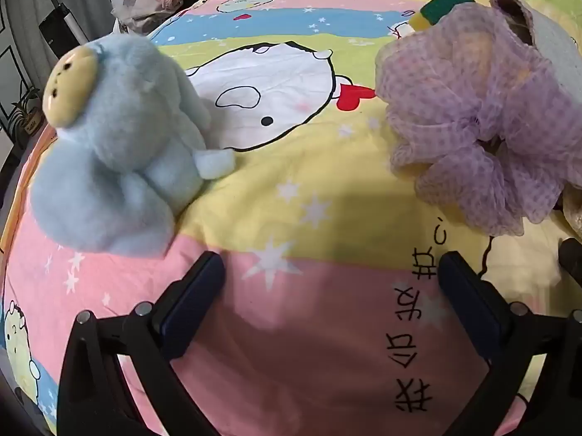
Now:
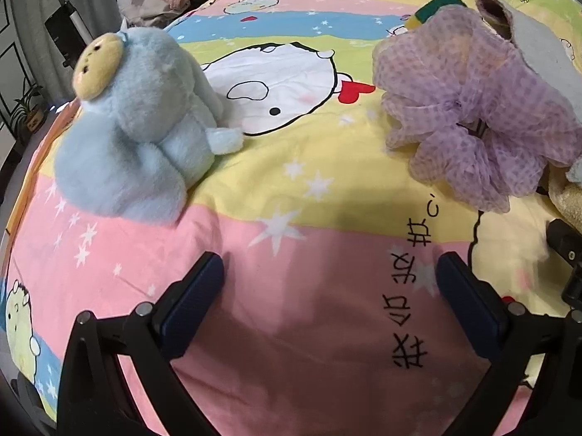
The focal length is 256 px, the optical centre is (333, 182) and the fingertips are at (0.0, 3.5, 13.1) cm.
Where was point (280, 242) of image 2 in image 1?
[274, 277]
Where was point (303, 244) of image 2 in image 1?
[298, 278]
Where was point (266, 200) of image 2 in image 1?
[259, 228]
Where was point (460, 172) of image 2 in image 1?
[474, 200]
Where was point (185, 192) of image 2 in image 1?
[172, 222]
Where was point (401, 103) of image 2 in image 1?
[410, 120]
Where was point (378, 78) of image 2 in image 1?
[383, 89]
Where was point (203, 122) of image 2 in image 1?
[191, 144]
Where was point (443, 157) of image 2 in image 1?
[456, 182]
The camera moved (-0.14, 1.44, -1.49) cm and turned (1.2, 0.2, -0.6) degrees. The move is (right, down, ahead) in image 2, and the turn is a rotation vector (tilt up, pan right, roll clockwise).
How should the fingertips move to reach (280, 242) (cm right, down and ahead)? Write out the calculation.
Match in image 1: (274, 277)
Lens distortion: too large to triangulate
Estimated depth ≈ 11.7 cm
Right of the camera ≈ -2.5 cm
Down from the camera ≈ 2.9 cm
Offset = (right, down, depth) - fingertips = (-2.5, 2.9, 11.7) - (0.0, 3.5, 13.1) = (-2.5, -0.6, -1.4) cm
Would closing now pinch that exact spot? maybe
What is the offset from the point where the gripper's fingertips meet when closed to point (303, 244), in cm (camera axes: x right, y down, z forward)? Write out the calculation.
Match in image 1: (298, 278)
Lens distortion: too large to triangulate
Estimated depth ≈ 11.8 cm
Right of the camera = (x - centre x) * depth / focal length = (303 - 333) * 11.8 / 256 = -1.4 cm
Down from the camera = (y - centre y) * depth / focal length = (244 - 182) * 11.8 / 256 = 2.9 cm
Offset = (right, down, depth) - fingertips = (-1.4, 2.9, 11.8) - (0.0, 3.5, 13.1) = (-1.4, -0.6, -1.3) cm
Would closing now pinch that exact spot? yes
